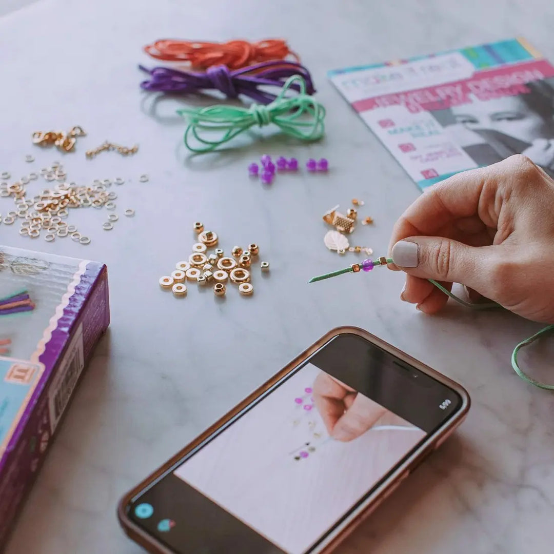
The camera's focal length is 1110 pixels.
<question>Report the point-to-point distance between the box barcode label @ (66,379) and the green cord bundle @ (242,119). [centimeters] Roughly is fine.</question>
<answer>26 centimeters</answer>
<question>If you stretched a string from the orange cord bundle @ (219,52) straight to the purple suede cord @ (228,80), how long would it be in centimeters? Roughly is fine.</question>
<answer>4 centimeters</answer>
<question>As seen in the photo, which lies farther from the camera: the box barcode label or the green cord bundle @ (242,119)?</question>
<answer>The green cord bundle</answer>
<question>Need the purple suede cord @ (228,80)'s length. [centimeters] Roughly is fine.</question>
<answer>12 centimeters</answer>
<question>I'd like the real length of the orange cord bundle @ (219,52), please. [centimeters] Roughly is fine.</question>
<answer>11 centimeters</answer>
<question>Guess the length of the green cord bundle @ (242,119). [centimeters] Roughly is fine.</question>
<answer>10 centimeters</answer>
